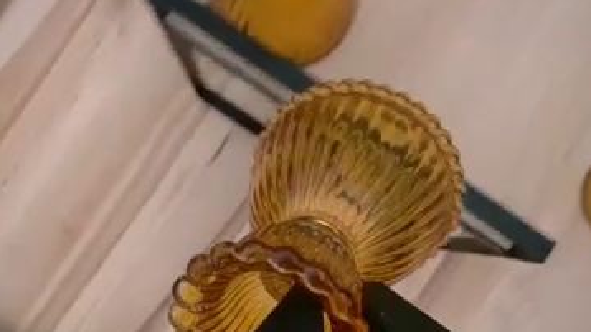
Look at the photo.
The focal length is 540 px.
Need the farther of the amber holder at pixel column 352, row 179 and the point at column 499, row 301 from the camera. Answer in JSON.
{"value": "point at column 499, row 301"}
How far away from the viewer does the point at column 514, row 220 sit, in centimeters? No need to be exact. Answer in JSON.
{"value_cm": 22}
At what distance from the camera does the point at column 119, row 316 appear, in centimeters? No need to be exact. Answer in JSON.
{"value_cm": 39}
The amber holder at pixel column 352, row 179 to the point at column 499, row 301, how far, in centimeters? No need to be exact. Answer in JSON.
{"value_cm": 31}
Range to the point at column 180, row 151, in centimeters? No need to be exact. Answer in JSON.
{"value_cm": 40}
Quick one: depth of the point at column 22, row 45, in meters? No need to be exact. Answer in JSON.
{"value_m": 0.40}
